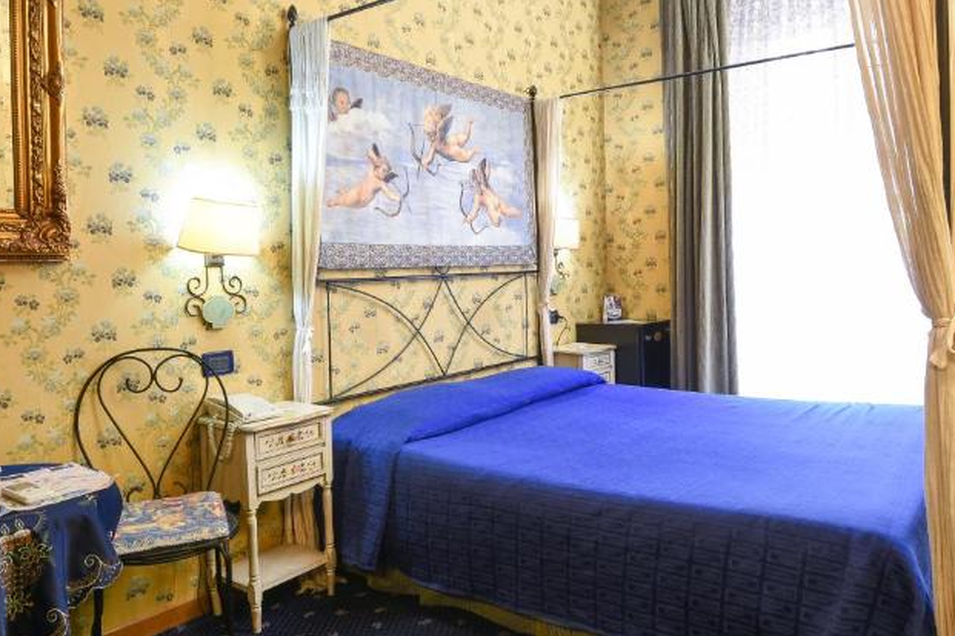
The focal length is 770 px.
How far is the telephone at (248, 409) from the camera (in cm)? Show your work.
Edges: (226, 407), (277, 405)
Real size parallel to the image plane ≈ 19.6 cm
Size in the image = √((277 - 226)² + (407 - 405)²) = 51 px
Distance from the camera = focal length · real size / size in the image = 770 · 19.6 / 51 = 295.9 cm
